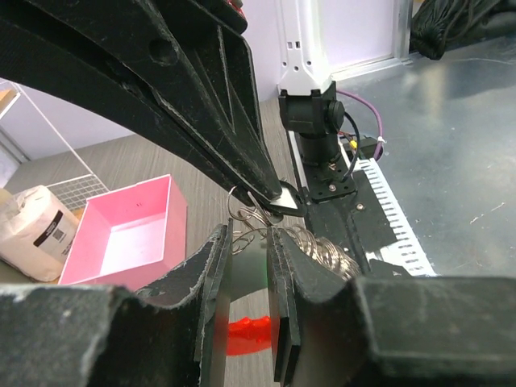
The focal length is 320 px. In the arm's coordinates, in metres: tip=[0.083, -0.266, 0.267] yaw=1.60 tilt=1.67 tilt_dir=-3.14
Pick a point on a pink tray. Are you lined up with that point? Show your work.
Pink tray: pixel (130, 241)
Where the gripper would land if lowered vertically: (317, 383)
Error right in the picture ≈ -0.282 m
Error up in the picture ≈ 0.232 m
Picture right, in the arm's axes = (cos(yaw), sin(yaw)) = (cos(1.60), sin(1.60)) = (-0.029, 1.000)
Picture up, in the arm's axes = (-sin(yaw), cos(yaw)) = (-1.000, -0.029)
Move = error right × picture right + error up × picture up = -0.282 × (-0.029, 1.000) + 0.232 × (-1.000, -0.029) = (-0.224, -0.289) m
Target = tip + move = (0.083, -0.266) + (-0.224, -0.289) = (-0.141, -0.555) m
Length of the move = √((-0.224)² + (-0.289)²) = 0.366 m
Lined up (within 0.02 m)? 0.366 ≥ 0.02, so no
